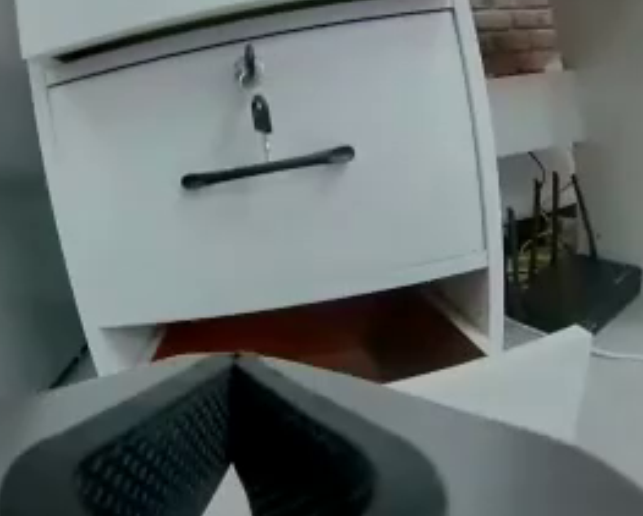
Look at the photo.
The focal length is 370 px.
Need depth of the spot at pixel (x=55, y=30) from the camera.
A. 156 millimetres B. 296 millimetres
A. 156 millimetres
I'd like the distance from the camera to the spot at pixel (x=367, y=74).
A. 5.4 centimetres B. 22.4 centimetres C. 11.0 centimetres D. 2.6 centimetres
B. 22.4 centimetres
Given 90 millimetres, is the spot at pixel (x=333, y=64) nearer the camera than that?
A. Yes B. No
B. No
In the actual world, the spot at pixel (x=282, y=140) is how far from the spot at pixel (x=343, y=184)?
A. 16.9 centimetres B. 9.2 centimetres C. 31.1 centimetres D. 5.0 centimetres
D. 5.0 centimetres
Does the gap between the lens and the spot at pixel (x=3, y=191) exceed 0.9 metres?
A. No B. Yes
A. No
